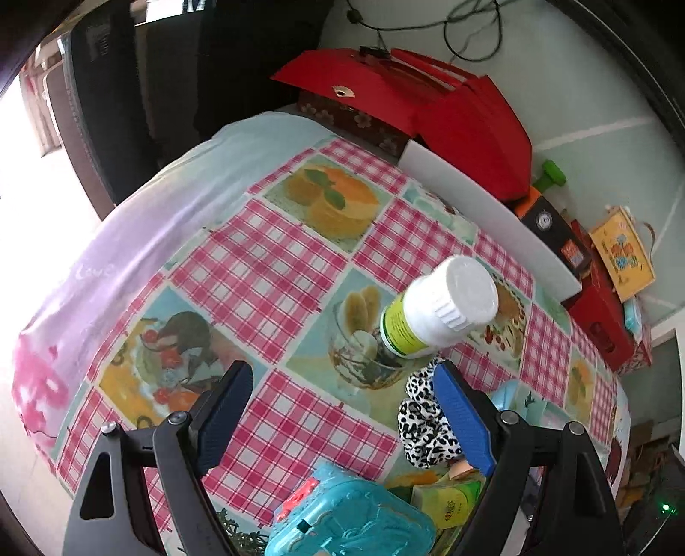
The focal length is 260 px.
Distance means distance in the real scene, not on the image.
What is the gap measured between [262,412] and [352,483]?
10.0 cm

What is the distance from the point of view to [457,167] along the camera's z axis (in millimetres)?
350

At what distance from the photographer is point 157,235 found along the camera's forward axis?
20.9 cm

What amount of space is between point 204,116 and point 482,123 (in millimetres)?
570

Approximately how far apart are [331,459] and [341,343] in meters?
0.10

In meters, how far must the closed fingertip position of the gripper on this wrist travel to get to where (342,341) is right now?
0.10

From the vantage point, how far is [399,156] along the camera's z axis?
1.615ft

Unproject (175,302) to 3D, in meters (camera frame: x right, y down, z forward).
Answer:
(-0.140, 0.007, 0.191)

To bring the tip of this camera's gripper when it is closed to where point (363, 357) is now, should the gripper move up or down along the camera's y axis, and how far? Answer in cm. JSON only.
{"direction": "down", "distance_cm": 2.1}

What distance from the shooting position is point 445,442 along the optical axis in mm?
166

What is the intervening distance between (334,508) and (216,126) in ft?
2.23

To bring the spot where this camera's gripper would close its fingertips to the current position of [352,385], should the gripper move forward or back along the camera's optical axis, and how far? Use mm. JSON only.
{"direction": "forward", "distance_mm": 81}

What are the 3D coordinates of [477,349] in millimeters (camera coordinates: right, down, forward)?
(149, 61, 257)

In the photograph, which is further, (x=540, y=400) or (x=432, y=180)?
(x=432, y=180)

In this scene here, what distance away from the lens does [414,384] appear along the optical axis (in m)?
0.20

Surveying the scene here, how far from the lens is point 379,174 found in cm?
32.6

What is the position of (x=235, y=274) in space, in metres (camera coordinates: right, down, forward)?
(-0.093, -0.017, 0.219)

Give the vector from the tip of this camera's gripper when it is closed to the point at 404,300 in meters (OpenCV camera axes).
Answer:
(0.048, -0.030, 0.062)

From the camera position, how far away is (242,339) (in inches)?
7.91

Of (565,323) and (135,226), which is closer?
(135,226)

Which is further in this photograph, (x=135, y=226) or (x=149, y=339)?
(x=135, y=226)

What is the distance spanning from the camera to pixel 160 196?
0.748ft

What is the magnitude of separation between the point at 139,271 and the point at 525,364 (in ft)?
1.44

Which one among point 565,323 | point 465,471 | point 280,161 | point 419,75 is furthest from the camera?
point 419,75

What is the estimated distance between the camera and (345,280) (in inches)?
9.85

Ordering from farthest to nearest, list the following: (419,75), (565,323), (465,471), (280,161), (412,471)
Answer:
1. (419,75)
2. (565,323)
3. (280,161)
4. (412,471)
5. (465,471)

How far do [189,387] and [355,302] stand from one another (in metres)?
0.16
